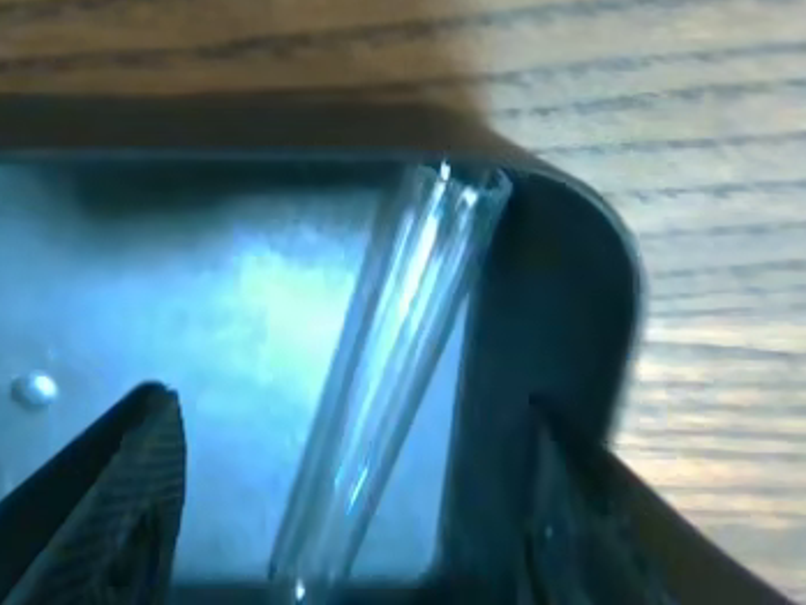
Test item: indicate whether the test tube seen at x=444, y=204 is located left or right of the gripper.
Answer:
Right.
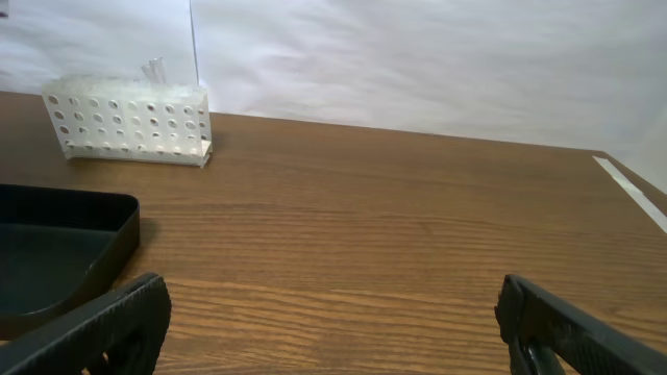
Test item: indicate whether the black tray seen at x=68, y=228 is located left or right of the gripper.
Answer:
Left.
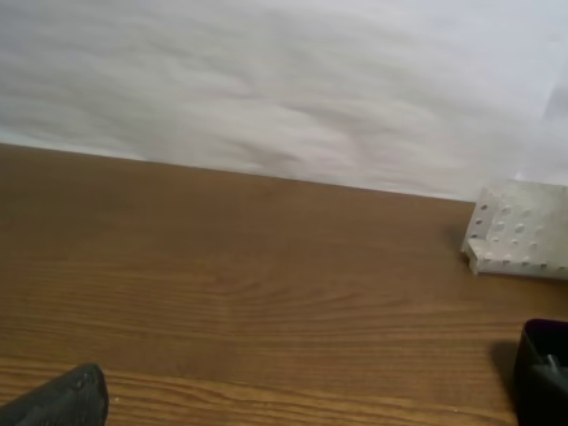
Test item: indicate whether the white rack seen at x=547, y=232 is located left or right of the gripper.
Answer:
Right.
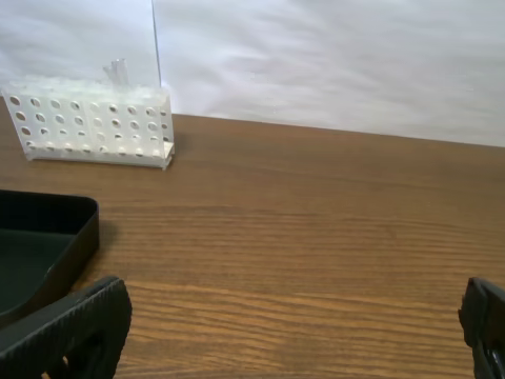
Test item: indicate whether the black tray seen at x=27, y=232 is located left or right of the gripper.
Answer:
Left.
